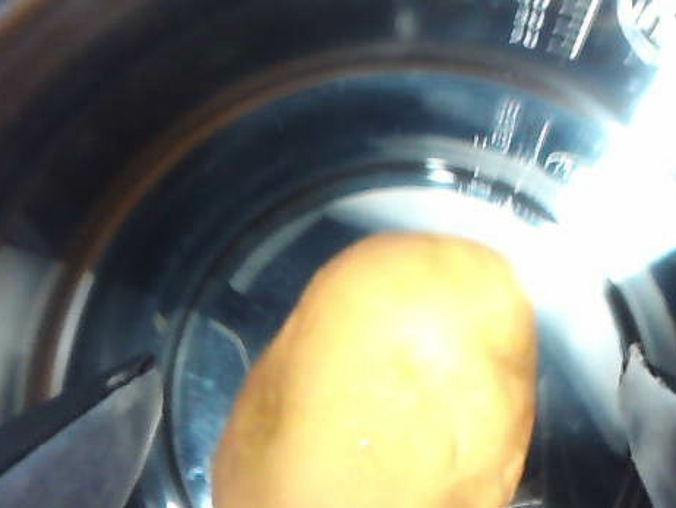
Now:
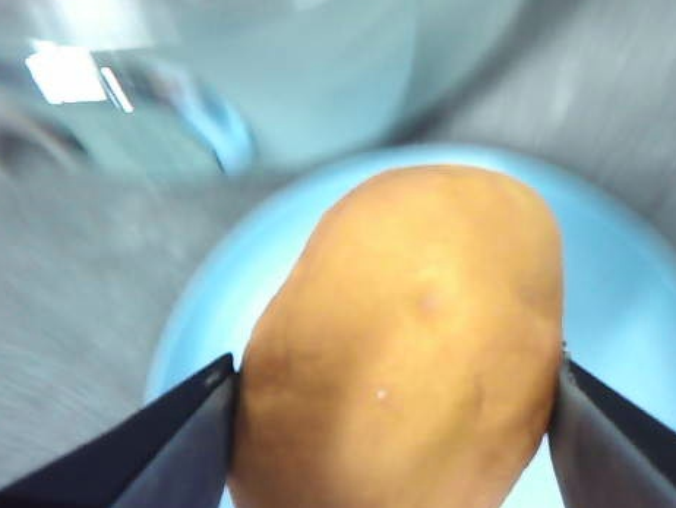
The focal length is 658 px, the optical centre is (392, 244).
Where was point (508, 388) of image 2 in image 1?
moved
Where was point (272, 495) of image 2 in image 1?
moved
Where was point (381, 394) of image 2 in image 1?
moved
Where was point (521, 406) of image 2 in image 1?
moved
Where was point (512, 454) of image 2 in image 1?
moved
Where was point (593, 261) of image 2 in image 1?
out of view
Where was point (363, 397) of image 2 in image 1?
moved
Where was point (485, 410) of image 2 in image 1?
moved
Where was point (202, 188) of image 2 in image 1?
out of view
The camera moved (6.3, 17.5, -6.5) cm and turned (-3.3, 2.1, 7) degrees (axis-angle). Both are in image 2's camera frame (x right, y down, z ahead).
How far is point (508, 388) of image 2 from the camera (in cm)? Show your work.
Match in image 1: it moved, so can't triangulate
Depth ≈ 10.6 cm
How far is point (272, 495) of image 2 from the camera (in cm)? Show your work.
Match in image 1: it moved, so can't triangulate
Depth ≈ 10.4 cm
